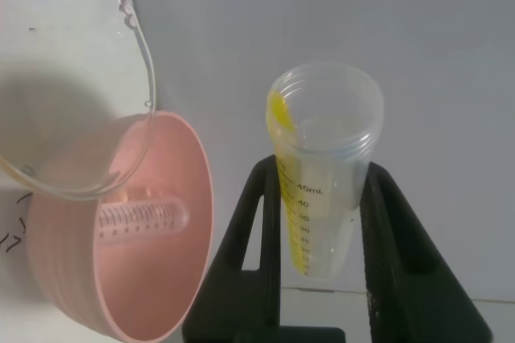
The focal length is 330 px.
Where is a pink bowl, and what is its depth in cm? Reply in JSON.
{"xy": [123, 285], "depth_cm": 23.7}
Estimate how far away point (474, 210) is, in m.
0.328
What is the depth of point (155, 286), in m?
0.247
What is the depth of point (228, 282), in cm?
7.6
